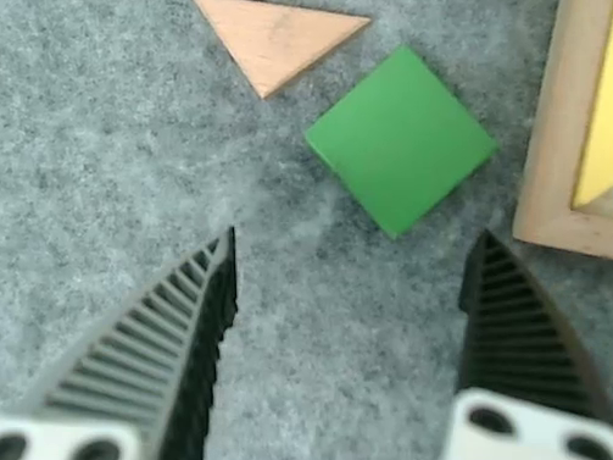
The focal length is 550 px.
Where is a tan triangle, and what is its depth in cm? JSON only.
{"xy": [276, 38], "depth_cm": 14.8}
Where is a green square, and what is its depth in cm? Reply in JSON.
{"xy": [401, 139], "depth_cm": 14.2}
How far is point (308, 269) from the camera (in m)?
0.152
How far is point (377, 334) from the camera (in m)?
0.150
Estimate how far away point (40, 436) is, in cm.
7.2
